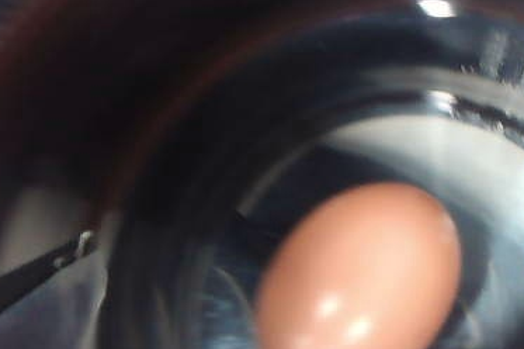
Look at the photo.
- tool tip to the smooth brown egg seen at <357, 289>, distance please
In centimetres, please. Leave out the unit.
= 1.4
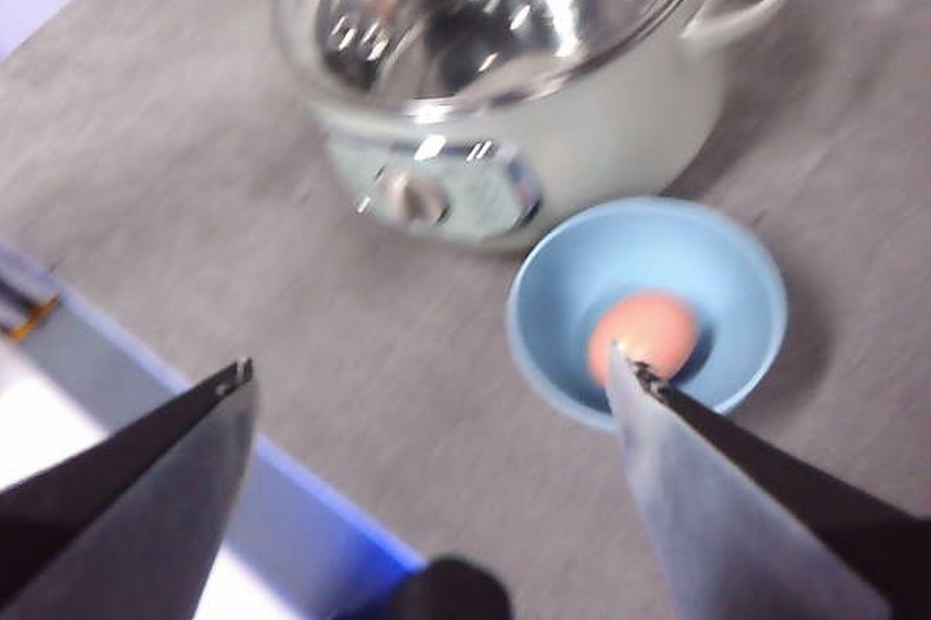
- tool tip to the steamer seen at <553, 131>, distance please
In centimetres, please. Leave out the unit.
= 21.7
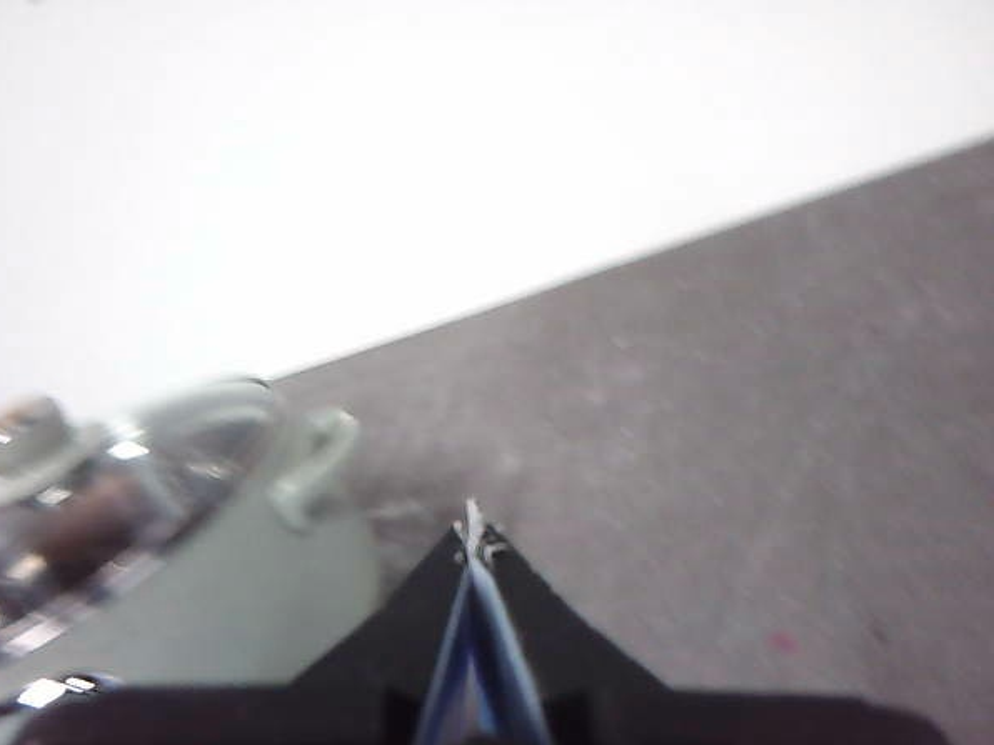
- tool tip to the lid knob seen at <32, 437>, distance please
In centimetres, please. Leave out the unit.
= 31.9
